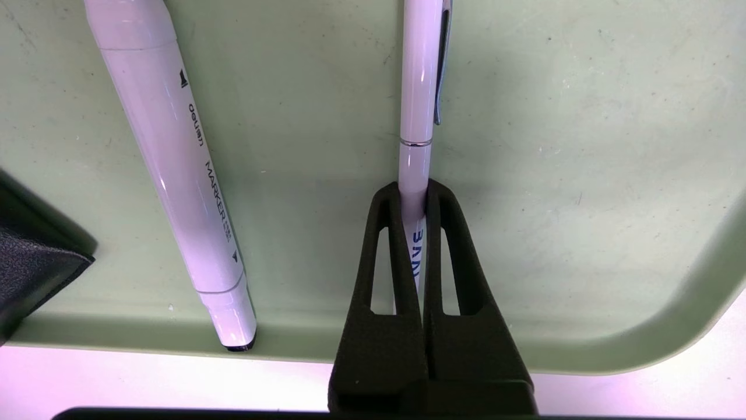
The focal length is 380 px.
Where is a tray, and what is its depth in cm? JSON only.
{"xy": [589, 152], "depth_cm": 11.3}
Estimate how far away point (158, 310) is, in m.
0.163
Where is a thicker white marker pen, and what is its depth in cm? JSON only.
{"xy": [130, 24], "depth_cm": 8.5}
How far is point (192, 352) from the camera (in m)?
0.161
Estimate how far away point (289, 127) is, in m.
0.113
